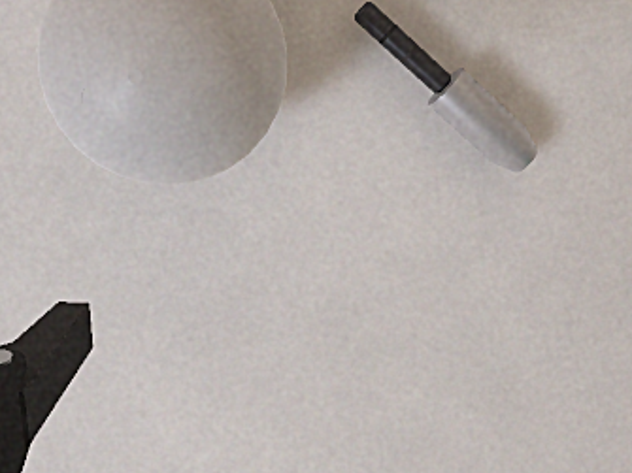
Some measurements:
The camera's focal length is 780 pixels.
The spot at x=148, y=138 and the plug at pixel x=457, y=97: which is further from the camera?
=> The plug at pixel x=457, y=97
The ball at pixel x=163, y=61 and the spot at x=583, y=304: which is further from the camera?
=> The spot at x=583, y=304
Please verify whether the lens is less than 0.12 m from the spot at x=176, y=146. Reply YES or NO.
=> NO
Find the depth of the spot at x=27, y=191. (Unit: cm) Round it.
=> 22 cm
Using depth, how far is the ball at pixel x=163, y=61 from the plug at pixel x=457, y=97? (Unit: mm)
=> 79 mm
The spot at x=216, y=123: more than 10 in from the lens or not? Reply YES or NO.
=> NO
